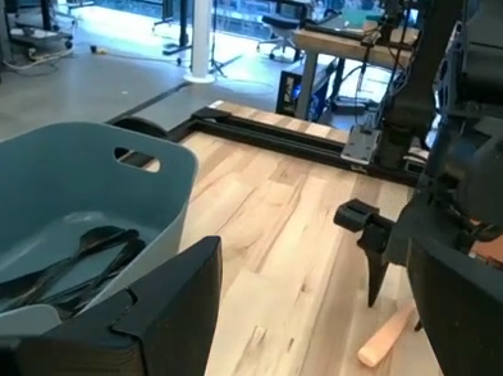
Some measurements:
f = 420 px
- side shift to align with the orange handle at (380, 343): Right 86 millimetres.
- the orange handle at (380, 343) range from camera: 391 millimetres.
